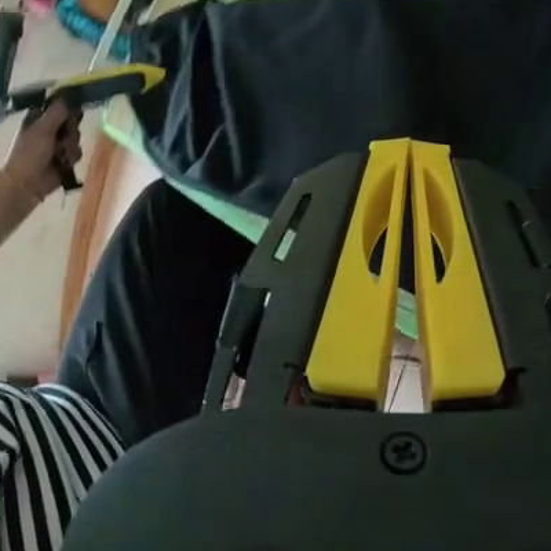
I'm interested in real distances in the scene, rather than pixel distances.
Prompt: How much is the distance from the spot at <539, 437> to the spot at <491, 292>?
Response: 1.2 in

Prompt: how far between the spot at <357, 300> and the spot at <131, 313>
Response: 18.8 in

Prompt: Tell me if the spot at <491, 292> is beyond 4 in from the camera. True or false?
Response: false

